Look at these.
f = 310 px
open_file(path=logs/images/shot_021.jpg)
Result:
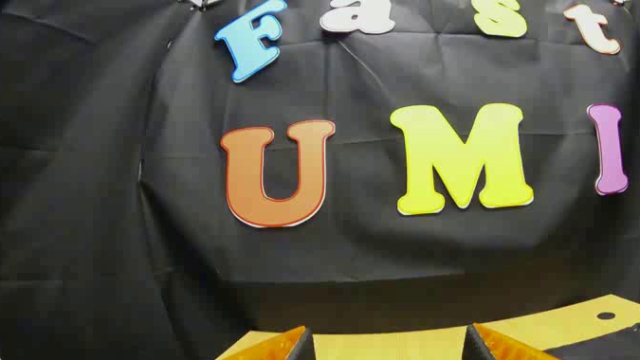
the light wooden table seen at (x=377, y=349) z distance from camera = 23 in
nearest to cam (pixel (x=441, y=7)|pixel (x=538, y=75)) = pixel (x=538, y=75)
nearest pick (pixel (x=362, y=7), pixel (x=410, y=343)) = pixel (x=410, y=343)
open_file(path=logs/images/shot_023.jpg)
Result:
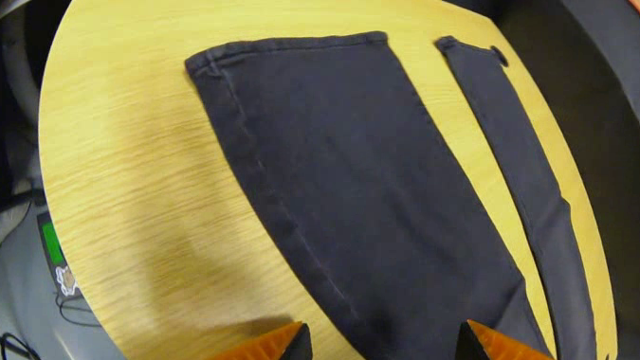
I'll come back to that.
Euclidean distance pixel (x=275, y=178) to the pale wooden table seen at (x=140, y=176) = 3 in
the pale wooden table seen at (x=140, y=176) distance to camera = 6 in
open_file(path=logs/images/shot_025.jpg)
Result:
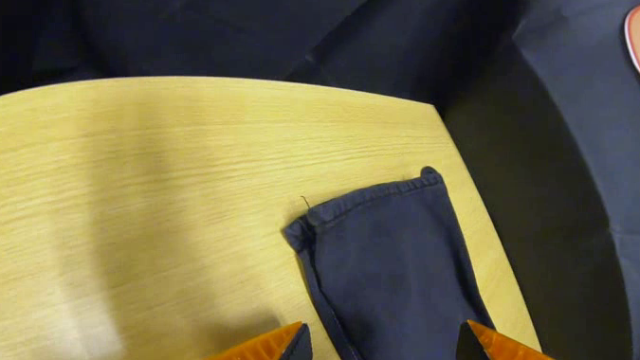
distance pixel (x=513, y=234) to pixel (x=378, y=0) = 20 in
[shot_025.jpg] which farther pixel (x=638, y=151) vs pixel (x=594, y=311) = pixel (x=594, y=311)
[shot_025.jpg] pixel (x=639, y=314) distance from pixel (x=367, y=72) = 27 in
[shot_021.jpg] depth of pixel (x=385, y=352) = 22 in
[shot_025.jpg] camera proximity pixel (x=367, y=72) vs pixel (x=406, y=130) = pixel (x=406, y=130)
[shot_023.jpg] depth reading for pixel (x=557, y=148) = 17 in
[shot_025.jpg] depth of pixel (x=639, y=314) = 8 in
